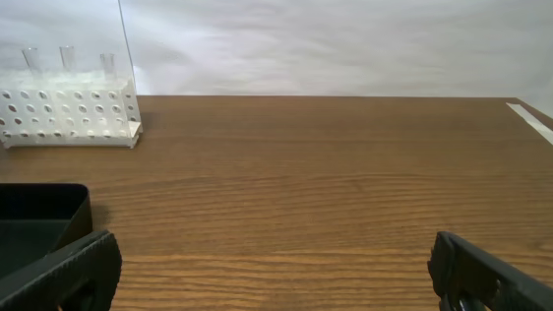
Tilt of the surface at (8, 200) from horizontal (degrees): 82 deg
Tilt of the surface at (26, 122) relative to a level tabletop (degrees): 89 deg
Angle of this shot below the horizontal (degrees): 33 deg
